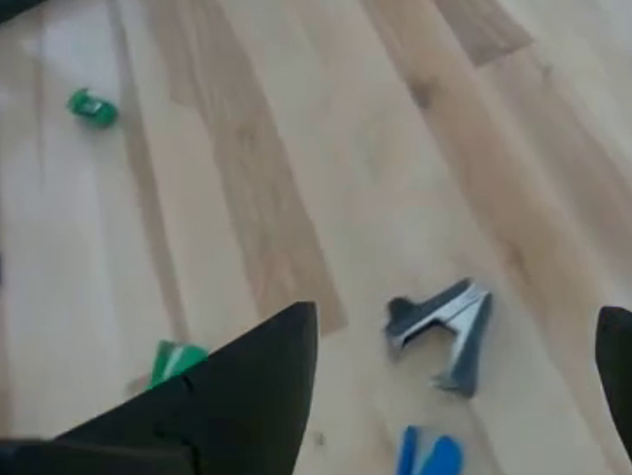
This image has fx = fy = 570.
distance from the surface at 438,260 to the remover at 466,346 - 0.058 m.
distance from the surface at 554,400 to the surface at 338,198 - 0.165 m.
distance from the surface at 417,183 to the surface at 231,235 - 0.119 m.
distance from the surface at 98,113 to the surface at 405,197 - 0.243 m.
